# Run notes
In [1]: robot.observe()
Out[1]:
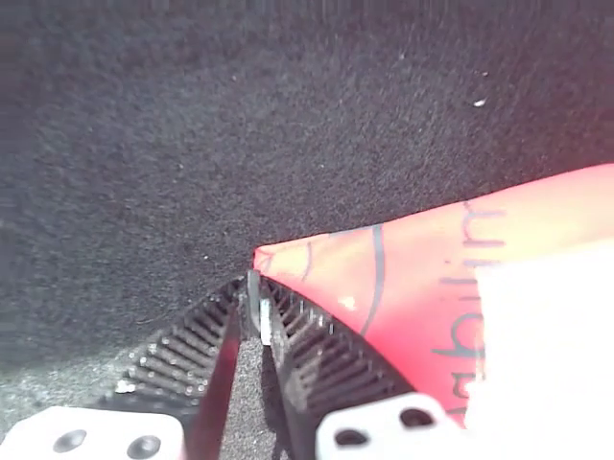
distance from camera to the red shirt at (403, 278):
120 millimeters
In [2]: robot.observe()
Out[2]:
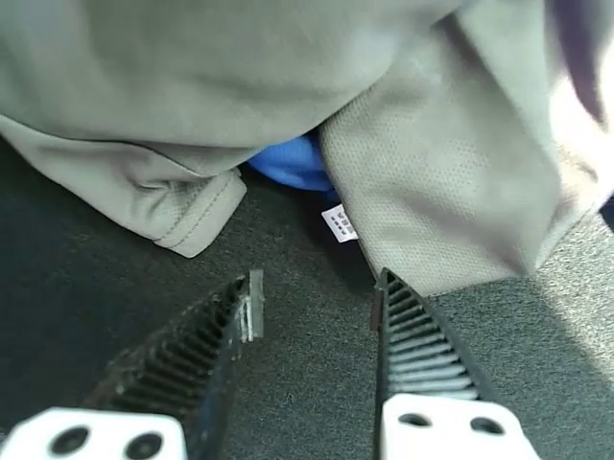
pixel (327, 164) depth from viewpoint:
152 millimeters
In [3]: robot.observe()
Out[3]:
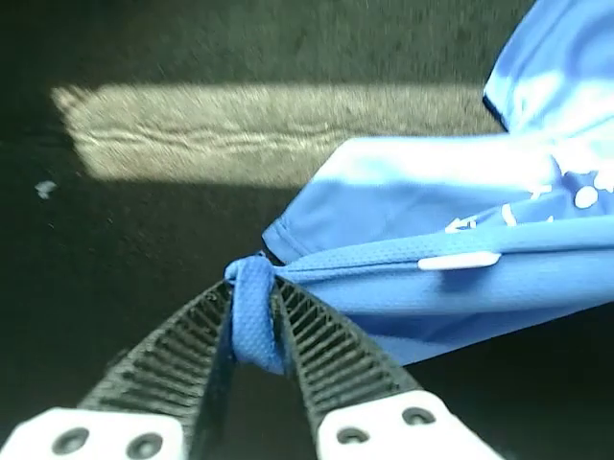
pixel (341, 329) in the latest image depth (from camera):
105 millimeters
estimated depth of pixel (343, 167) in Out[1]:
154 millimeters
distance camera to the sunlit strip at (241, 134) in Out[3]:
300 millimeters
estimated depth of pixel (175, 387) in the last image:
86 millimeters
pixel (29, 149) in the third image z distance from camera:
325 millimeters
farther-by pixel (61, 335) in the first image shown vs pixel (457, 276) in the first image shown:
38 millimeters
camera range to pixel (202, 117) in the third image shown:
303 millimeters
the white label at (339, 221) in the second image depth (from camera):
172 millimeters
